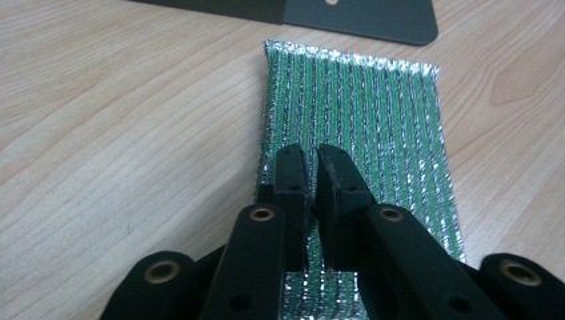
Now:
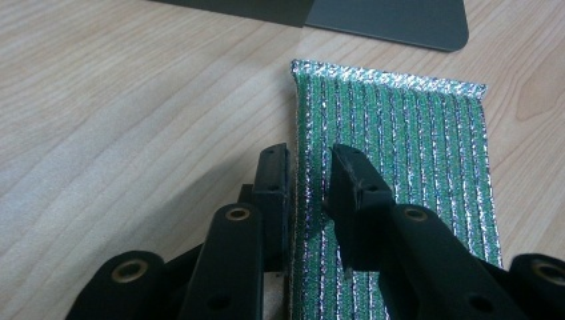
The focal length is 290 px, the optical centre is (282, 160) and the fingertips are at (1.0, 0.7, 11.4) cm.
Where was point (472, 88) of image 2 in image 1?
[426, 68]
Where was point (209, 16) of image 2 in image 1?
[204, 16]
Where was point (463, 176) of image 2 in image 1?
[419, 153]
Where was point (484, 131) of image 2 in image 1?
[437, 107]
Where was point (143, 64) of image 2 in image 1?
[145, 48]
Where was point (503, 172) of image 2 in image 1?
[477, 148]
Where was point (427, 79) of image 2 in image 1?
[385, 59]
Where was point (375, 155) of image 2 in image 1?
[333, 127]
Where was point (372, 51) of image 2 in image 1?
[344, 43]
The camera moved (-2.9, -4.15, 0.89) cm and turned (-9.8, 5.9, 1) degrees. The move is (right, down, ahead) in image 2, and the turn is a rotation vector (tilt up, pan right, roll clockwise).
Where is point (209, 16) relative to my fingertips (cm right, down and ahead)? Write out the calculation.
Match in image 1: (204, 16)
Lens distortion: small
Without the rotation = (204, 16) rotated by (9.8, -5.9, -1) degrees = (157, -58)
Parallax in y = -58 − 16 = -74 px
Pixels from centre = -58 − 160 = -218 px
Depth = (focal length × move down − pixels from centre × move ahead) ÷ parallax = (290 × (-4.15) − (-218) × 0.89) ÷ (-74) = (-1203.5 − (-194.02)) ÷ (-74) = -1009.48 ÷ (-74) = 13.6 cm
Right of the camera = (x − centre x) × depth ÷ focal length = (209 − 282) × 13.6 ÷ 290 = -3.4 cm
Down from the camera = (y − centre y) × depth ÷ focal length = (16 − 160) × 13.6 ÷ 290 = -6.8 cm
From the fingertips = (right, down, depth) − fingertips = (-3.4, -6.8, 13.6) − (1.0, 0.7, 11.4) = (-4.4, -7.5, 2.2) cm
If I closed now, would that point be between the fingertips? no
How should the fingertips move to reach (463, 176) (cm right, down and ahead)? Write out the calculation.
Match in image 1: (419, 153)
Lens distortion: small
Without the rotation = (419, 153) rotated by (9.8, -5.9, -1) degrees = (386, 102)
Parallax in x = 386 − 463 = -77 px
Pixels from centre = 386 − 282 = 104 px
Depth = (focal length × move right − pixels from centre × move ahead) ÷ parallax = (290 × (-2.9) − 104 × 0.89) ÷ (-77) = (-841 − 92.56) ÷ (-77) = -933.56 ÷ (-77) = 12.1 cm
Right of the camera = (x − centre x) × depth ÷ focal length = (463 − 282) × 12.1 ÷ 290 = 7.6 cm
Down from the camera = (y − centre y) × depth ÷ focal length = (176 − 160) × 12.1 ÷ 290 = 0.7 cm
From the fingertips = (right, down, depth) − fingertips = (7.6, 0.7, 12.1) − (1.0, 0.7, 11.4) = (6.6, 0.0, 0.7) cm
If I closed now, would that point be between the fingertips? no
